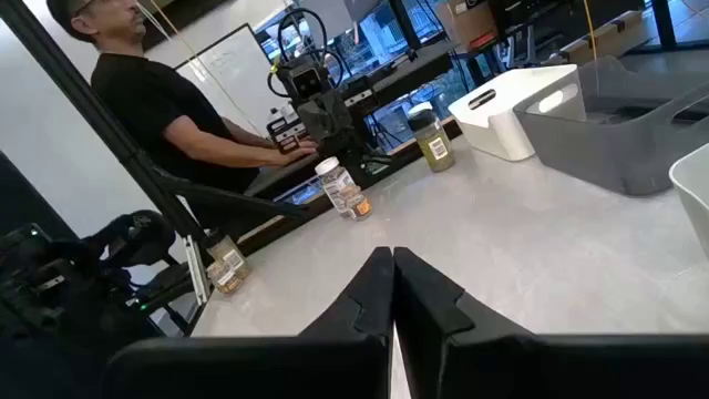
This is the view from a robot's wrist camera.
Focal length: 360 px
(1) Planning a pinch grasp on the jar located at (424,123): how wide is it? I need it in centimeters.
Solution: 5.1 centimetres.
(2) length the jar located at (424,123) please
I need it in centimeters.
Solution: 12.5 centimetres.
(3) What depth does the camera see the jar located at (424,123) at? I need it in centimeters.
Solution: 64.4 centimetres.
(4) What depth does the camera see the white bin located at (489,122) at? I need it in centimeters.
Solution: 51.0 centimetres.
